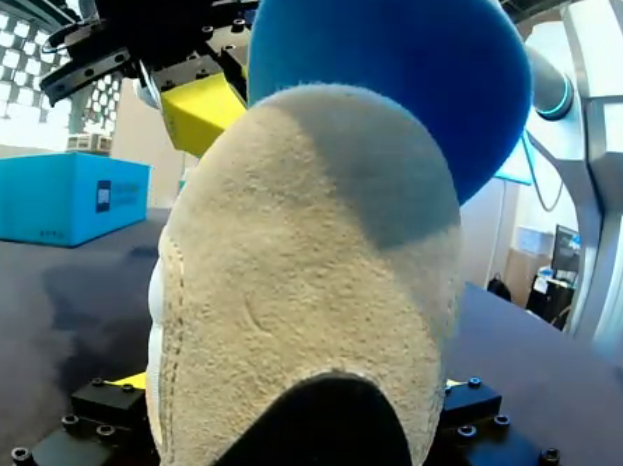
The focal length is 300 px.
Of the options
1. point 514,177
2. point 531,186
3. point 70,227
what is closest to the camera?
point 70,227

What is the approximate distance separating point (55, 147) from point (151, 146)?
3.183m

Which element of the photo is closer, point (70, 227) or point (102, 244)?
point (70, 227)

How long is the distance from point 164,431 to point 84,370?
0.393ft

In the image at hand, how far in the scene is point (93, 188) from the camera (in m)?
0.377

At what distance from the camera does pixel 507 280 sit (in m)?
2.447

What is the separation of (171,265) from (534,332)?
36.9 centimetres

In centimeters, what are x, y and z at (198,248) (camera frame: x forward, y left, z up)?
(5.8, 2.3, -0.3)

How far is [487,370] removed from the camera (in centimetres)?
18.1

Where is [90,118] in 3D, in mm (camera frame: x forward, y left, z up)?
(3697, 3656, 2044)

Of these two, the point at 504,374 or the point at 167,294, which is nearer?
the point at 167,294

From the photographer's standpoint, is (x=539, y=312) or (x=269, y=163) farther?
(x=539, y=312)

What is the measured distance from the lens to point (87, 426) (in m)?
0.053

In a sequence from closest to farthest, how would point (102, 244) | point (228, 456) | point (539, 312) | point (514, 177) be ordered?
point (228, 456)
point (102, 244)
point (514, 177)
point (539, 312)

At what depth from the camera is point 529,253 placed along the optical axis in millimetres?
2259

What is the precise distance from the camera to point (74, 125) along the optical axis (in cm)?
357.8

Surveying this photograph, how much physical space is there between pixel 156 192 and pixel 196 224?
2.615 m

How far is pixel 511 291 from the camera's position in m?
2.368

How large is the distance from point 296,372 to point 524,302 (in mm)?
2997

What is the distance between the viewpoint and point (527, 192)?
2.393 meters

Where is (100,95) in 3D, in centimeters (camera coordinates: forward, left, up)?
(368.5, 349.8, 243.7)

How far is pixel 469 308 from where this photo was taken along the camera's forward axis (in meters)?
0.326
